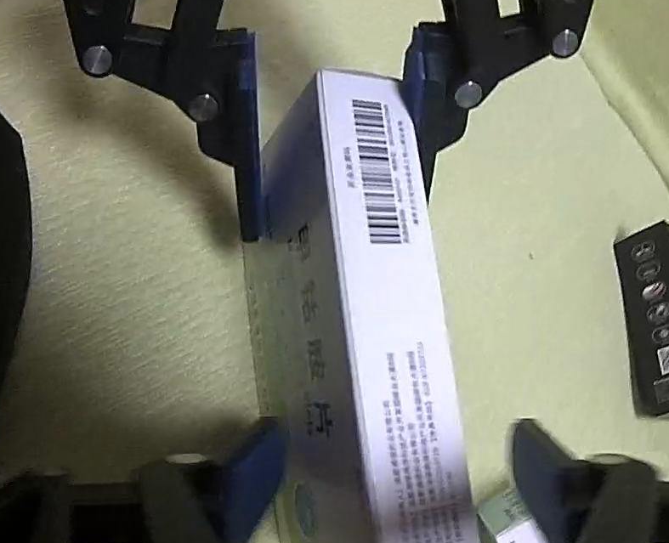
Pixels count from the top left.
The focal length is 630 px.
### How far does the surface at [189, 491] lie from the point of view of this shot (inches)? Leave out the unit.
3.4

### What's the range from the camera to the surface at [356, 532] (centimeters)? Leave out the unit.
11.2

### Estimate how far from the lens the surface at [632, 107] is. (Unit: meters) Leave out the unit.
0.480

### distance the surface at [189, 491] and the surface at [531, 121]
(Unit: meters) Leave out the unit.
0.306

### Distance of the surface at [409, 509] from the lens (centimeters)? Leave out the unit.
11.0

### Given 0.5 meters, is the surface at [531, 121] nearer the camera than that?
yes

